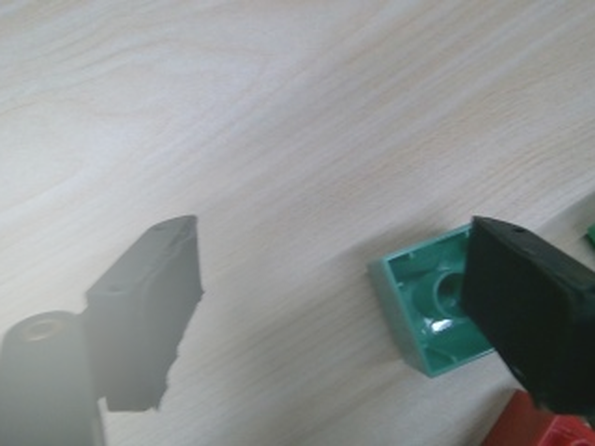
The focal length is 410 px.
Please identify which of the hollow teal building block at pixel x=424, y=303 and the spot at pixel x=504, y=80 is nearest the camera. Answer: Should be the hollow teal building block at pixel x=424, y=303.
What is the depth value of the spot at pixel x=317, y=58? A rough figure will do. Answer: 135 mm from the camera.
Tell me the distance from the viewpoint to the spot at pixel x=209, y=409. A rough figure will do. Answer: Roughly 117 mm.
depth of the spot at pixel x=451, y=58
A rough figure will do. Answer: 137 mm, roughly.
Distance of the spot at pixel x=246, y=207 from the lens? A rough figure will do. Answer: Looks like 126 mm.
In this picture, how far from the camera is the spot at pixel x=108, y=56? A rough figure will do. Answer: 132 mm from the camera.
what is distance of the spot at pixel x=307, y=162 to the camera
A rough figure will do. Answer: Its depth is about 129 mm.
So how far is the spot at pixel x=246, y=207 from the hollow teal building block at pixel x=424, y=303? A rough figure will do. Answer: I'd say 60 mm.
